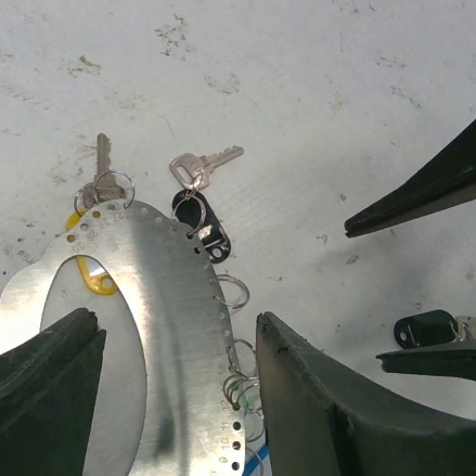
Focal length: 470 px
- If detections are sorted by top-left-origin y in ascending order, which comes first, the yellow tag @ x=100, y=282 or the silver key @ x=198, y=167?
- The silver key.
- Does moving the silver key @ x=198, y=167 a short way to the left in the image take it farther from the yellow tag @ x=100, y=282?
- No.
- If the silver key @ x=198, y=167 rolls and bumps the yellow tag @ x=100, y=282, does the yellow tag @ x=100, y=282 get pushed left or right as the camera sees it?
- Left.
